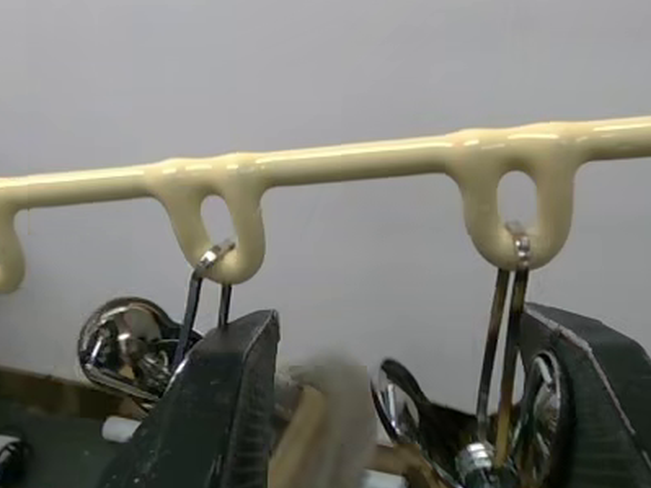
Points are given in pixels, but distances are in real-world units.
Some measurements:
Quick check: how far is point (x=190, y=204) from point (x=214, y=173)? 0.8 centimetres
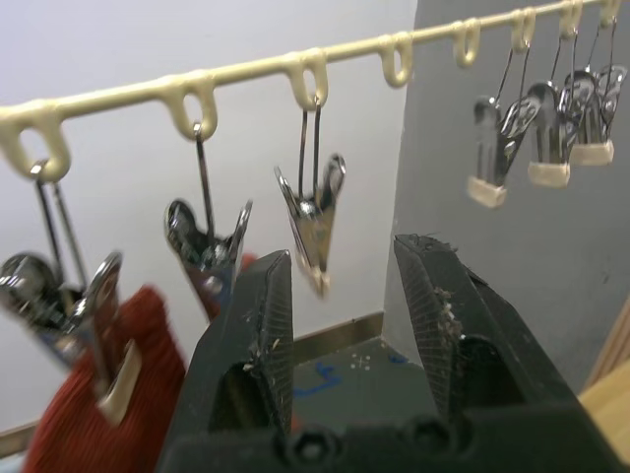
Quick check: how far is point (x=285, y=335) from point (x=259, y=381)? 2.0 centimetres
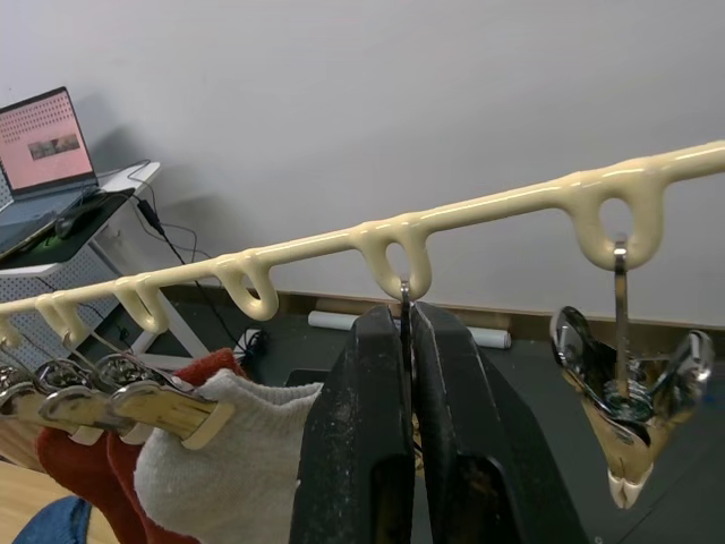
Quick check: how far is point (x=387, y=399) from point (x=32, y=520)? 46.7 centimetres
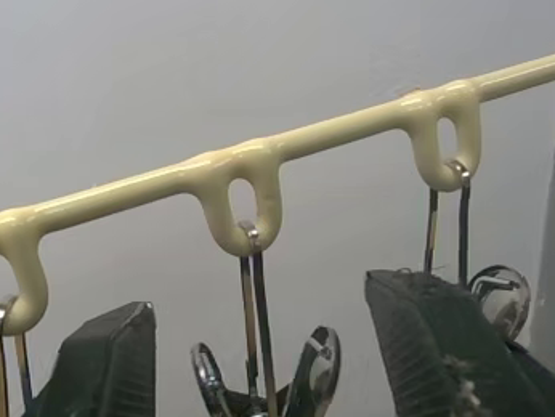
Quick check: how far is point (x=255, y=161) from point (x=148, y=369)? 8.1 centimetres
